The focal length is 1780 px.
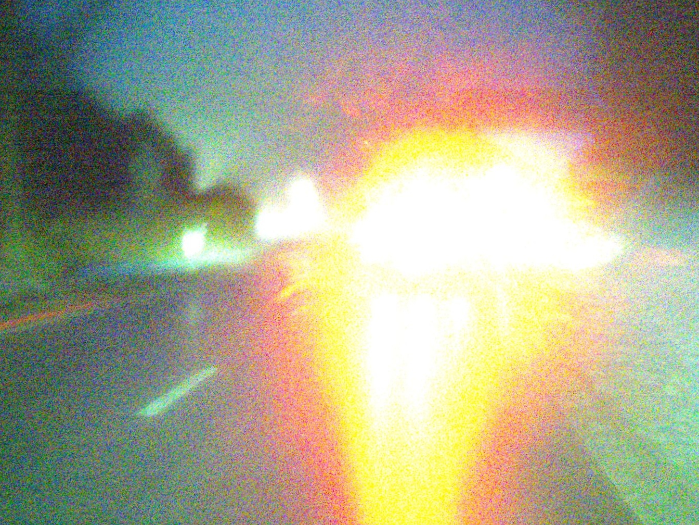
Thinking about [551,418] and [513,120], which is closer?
[551,418]

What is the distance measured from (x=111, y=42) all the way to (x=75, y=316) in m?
14.0

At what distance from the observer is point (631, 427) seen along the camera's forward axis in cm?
1203

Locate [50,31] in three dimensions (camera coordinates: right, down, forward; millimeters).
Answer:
(-5999, -4600, 35806)

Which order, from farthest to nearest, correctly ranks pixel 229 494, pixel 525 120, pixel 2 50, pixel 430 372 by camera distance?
pixel 525 120 > pixel 430 372 > pixel 2 50 > pixel 229 494

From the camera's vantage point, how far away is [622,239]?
65.5 meters

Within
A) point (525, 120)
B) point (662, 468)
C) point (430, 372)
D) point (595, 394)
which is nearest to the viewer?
point (662, 468)

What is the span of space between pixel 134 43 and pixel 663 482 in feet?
93.2

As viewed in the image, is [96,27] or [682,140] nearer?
[96,27]

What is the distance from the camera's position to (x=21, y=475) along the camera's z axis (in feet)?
33.4

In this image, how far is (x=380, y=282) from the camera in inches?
1280

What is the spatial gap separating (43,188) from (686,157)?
74.7 feet

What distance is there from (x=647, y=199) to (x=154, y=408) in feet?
176

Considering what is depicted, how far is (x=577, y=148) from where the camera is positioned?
65.5 meters

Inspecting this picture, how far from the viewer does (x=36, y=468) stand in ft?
34.0

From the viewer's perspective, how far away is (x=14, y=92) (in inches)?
1232

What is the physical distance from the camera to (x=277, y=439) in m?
11.6

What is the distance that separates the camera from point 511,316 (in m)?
73.9

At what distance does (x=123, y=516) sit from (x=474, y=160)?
6534 centimetres

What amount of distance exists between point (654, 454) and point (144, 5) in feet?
88.8

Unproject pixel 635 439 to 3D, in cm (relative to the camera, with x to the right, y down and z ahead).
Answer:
(185, 113, 1150)

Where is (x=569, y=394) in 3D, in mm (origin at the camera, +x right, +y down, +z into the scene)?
(1819, 1076, 14720)

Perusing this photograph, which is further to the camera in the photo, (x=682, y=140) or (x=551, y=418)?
(x=682, y=140)
